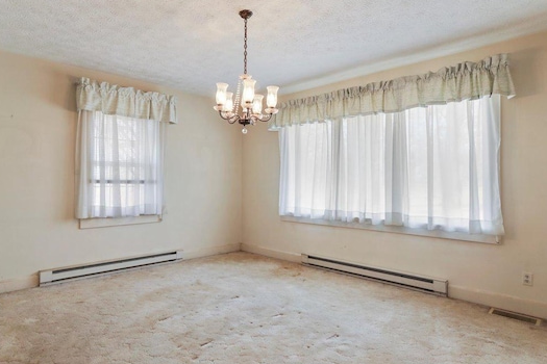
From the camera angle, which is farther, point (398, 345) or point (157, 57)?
point (157, 57)

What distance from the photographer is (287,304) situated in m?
3.28

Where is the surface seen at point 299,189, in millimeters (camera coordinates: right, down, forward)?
(365, 111, 4811)

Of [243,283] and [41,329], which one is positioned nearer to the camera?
[41,329]

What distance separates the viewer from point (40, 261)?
142 inches

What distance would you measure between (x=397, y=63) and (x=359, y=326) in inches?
113

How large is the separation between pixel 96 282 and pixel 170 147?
2.08m

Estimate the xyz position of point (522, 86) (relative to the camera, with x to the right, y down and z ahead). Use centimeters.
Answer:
(229, -88, 322)

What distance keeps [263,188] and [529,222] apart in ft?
11.1

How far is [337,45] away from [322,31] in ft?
1.20

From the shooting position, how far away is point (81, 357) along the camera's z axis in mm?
2147

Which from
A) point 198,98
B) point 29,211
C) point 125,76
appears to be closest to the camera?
point 29,211

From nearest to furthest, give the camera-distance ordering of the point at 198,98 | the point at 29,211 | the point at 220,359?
the point at 220,359, the point at 29,211, the point at 198,98

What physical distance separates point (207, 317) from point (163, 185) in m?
2.34

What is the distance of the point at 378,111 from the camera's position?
397cm

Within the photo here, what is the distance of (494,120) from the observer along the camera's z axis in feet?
10.9

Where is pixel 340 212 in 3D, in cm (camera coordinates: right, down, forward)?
(86, 40, 440)

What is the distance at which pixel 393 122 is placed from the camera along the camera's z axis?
3945 millimetres

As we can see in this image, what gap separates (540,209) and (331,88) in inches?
104

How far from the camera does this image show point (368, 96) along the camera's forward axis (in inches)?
160

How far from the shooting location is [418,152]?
378cm

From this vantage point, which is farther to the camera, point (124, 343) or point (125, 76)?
point (125, 76)

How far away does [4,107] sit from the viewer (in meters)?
3.35
